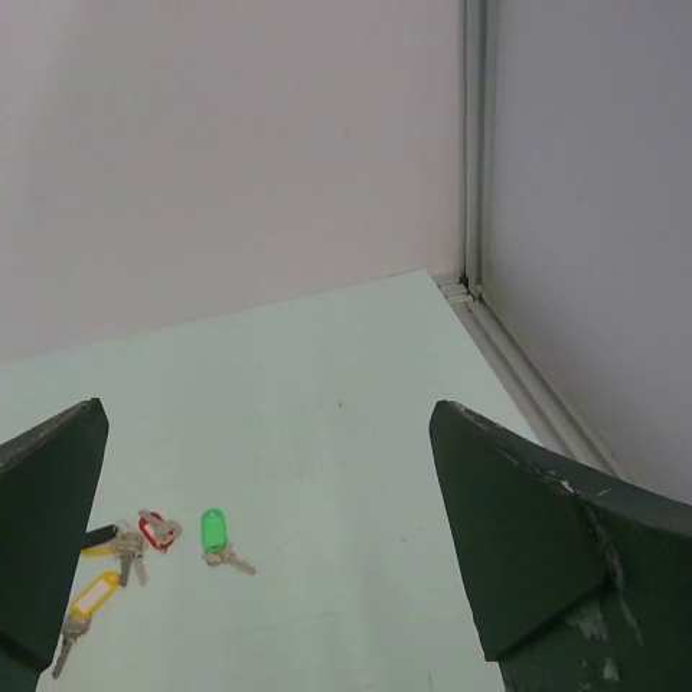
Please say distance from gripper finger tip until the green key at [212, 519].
16.0 inches

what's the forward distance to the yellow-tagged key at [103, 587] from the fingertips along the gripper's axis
2.6 inches

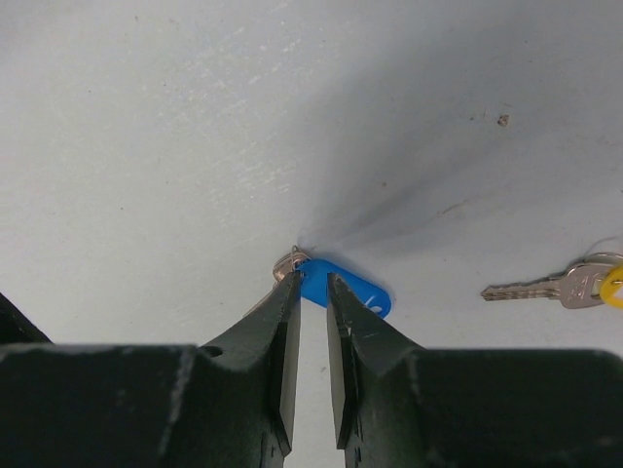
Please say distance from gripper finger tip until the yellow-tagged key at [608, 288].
4.9 inches

